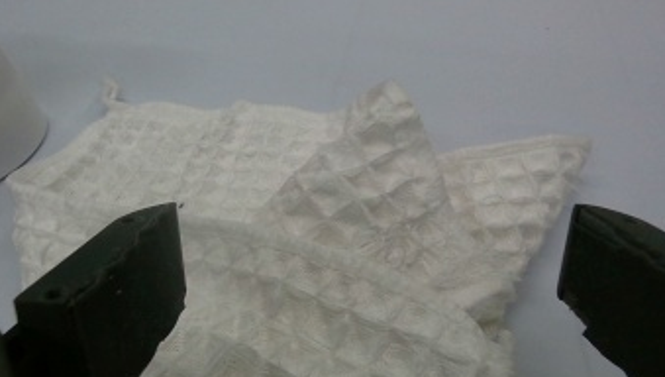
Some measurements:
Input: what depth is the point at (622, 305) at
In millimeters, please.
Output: Depth: 73mm.
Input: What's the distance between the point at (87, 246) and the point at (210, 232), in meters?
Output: Just about 0.086m.
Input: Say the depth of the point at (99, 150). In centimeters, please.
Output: 22.5cm from the camera.
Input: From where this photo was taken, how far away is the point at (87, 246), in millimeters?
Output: Around 74mm.
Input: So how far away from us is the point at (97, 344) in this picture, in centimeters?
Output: It's 6.3cm away.
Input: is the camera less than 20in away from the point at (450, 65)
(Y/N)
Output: Y.
